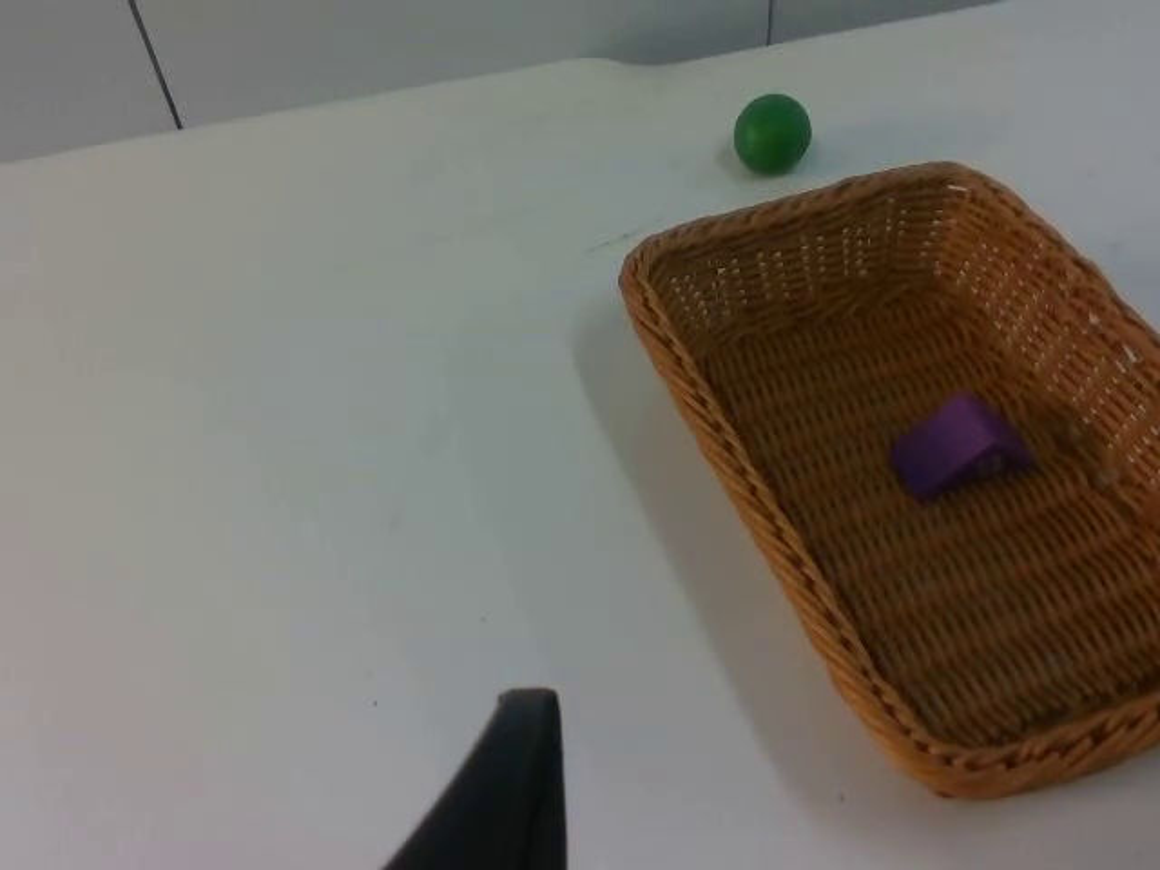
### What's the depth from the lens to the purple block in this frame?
Looks like 48.1 centimetres.

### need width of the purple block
I'd say 3.6 centimetres.

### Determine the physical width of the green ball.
4.4 centimetres, roughly.

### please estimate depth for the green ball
It's about 64.3 centimetres away.

